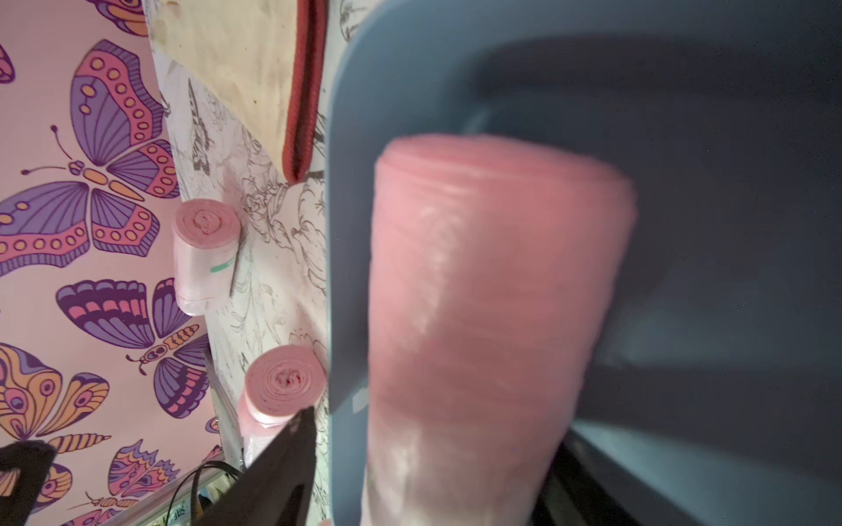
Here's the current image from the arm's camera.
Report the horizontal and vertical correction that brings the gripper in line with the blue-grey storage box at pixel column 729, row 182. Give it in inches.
2.2 inches right and 3.0 inches up in the gripper frame.
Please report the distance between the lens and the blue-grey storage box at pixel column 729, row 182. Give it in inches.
2.1 inches, roughly.
